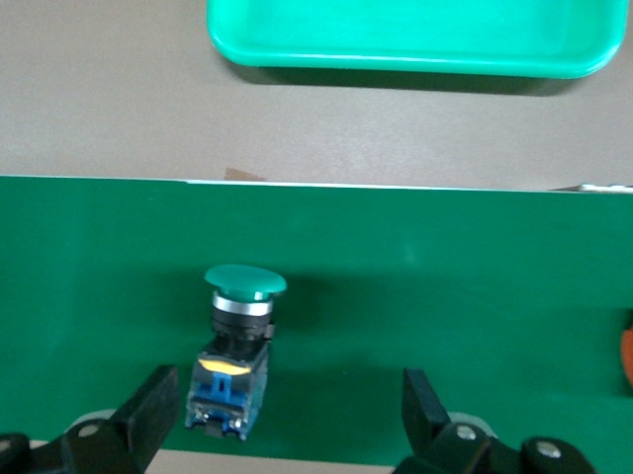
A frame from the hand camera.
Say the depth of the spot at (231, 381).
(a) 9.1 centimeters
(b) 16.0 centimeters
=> b
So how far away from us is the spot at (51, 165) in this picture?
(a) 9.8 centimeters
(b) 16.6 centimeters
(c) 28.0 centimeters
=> c
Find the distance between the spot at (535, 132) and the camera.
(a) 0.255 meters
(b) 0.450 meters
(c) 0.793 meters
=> a
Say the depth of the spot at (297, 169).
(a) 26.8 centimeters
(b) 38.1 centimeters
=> a
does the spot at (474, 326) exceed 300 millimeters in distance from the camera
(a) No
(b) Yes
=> a
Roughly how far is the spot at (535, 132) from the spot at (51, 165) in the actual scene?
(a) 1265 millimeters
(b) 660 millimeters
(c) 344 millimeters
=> c
